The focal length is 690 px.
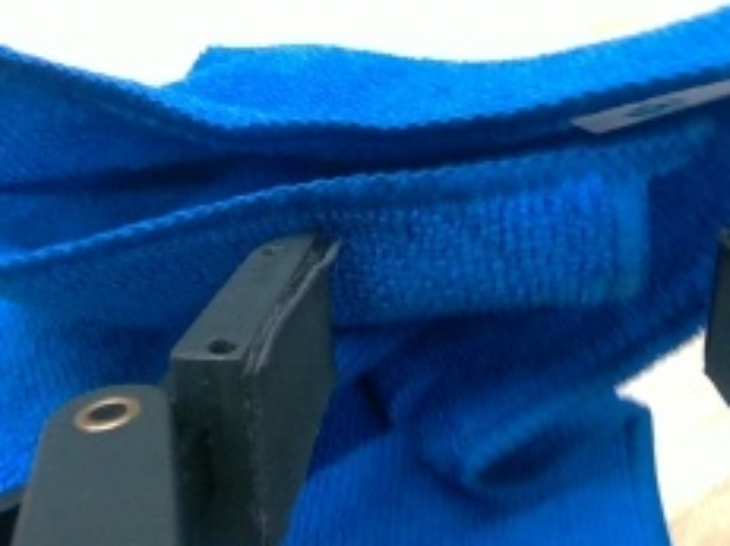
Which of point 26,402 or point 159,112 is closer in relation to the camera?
point 159,112

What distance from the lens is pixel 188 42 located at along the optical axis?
25.0 cm

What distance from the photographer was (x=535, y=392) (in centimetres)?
12.9

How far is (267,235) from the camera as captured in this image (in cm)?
9.5

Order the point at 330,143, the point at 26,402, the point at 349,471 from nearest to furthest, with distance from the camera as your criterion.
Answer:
the point at 330,143, the point at 26,402, the point at 349,471

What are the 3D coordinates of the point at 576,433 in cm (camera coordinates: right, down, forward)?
(4.4, 3.4, 14.0)

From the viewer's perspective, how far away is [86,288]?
10.2 centimetres

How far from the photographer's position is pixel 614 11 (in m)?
0.257

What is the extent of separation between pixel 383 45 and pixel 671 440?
0.545 ft

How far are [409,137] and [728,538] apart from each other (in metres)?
0.112

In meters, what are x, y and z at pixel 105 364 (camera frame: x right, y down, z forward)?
(-0.042, 0.015, 0.119)

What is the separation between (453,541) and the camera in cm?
13.1

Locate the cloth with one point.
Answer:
[254,112]

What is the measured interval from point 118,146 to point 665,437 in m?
0.126

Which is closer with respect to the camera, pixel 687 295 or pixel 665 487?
pixel 687 295

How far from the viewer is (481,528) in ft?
0.437

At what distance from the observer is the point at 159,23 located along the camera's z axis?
0.258 m

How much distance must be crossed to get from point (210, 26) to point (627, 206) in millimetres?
203
